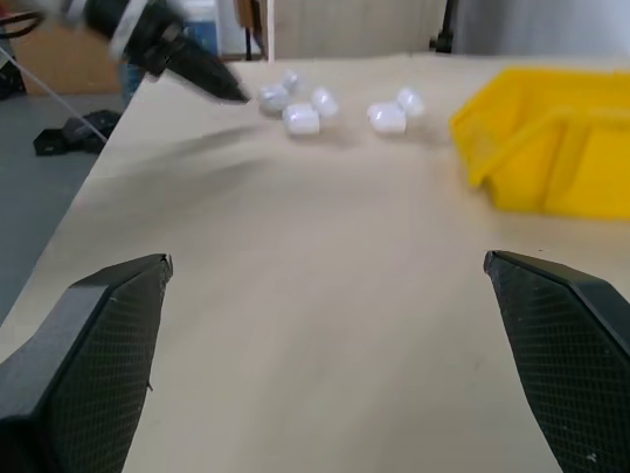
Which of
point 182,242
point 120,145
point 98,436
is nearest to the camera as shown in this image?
point 98,436

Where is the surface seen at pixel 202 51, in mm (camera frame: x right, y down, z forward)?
(-95, -157, 387)

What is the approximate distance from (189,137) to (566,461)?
409 millimetres

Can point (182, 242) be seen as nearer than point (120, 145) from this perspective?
Yes

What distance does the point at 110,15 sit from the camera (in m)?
0.345

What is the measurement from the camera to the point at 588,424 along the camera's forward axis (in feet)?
0.224

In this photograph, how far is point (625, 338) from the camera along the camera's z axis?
6.4 cm

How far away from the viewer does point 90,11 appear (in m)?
0.342

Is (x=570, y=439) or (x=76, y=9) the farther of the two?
(x=76, y=9)

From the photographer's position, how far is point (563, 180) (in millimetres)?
315

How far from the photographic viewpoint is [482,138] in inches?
13.30

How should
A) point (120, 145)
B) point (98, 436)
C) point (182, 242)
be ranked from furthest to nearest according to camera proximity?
point (120, 145) > point (182, 242) > point (98, 436)

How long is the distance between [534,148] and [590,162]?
0.041 meters

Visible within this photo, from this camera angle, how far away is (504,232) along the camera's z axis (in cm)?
30.6

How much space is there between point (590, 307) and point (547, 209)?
288mm

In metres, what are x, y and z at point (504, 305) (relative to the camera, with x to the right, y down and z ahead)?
(0.039, 0.014, 0.096)

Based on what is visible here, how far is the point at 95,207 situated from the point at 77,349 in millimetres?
290

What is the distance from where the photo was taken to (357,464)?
0.560 feet

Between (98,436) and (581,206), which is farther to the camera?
(581,206)

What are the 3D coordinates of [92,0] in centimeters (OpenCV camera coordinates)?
(-16.7, -17.8, 33.9)

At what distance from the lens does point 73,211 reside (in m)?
0.315

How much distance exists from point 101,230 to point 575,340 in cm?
29.0
